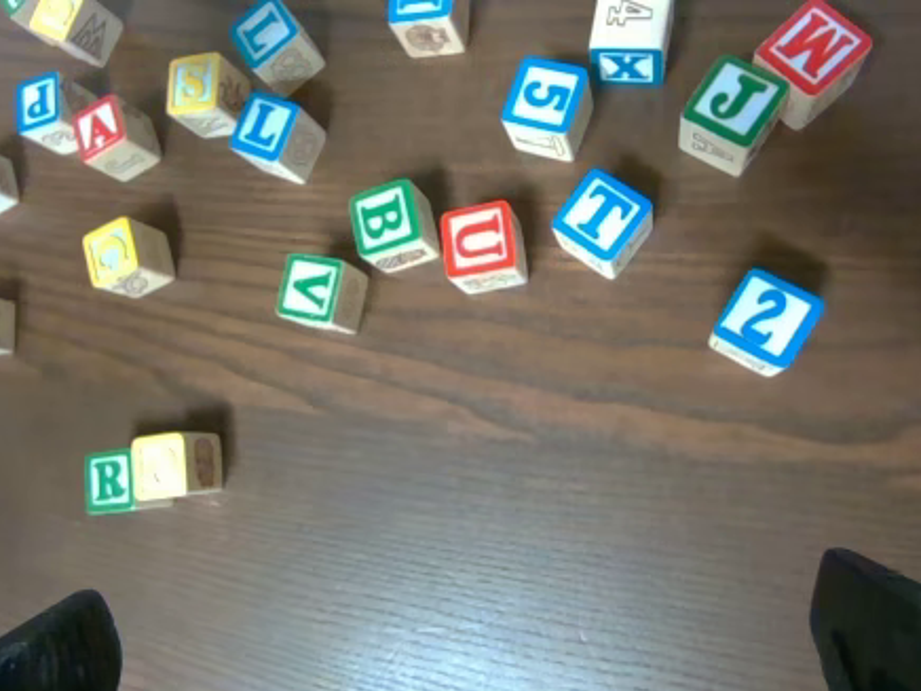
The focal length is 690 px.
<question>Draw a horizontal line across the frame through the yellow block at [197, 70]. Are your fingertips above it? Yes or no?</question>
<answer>no</answer>
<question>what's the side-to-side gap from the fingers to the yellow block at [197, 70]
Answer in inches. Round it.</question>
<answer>left: 5 inches</answer>
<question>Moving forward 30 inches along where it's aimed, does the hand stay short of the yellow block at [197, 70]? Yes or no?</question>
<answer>no</answer>
